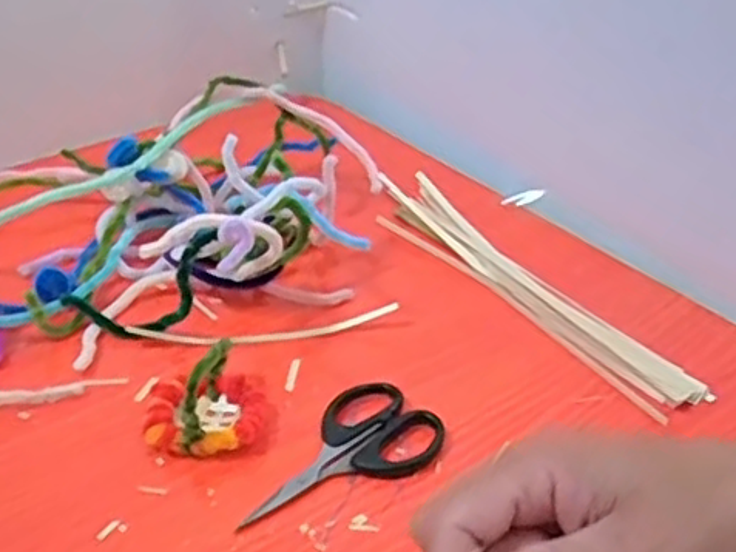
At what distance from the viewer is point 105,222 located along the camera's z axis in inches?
22.61

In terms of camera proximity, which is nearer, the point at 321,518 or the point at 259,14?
the point at 321,518

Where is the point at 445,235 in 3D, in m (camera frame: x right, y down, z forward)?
(0.052, -0.027, 0.597)

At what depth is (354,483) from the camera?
1.404 ft

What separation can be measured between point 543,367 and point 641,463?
0.24 m

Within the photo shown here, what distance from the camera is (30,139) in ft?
2.30

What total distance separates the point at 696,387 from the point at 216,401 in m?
0.26

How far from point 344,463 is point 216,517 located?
66mm

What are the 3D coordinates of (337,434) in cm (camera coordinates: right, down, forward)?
(-1.5, 8.0, 44.8)

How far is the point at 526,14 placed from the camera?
66.6 centimetres

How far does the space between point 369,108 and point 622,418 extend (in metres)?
0.45

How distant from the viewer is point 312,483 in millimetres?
426

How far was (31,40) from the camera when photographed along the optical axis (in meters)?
0.70

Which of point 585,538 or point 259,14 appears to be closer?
point 585,538

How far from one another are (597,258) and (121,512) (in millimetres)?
355

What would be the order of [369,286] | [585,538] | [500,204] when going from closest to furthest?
[585,538] < [369,286] < [500,204]

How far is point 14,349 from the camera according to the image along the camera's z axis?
51.0 centimetres

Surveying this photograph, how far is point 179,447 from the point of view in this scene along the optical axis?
43.9 cm

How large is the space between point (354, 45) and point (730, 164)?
0.34 metres

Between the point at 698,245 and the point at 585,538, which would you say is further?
the point at 698,245

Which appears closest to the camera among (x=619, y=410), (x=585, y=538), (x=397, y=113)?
(x=585, y=538)

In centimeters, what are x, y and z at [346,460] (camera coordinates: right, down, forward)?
(-1.0, 9.1, 43.5)

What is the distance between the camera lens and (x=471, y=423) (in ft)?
1.54
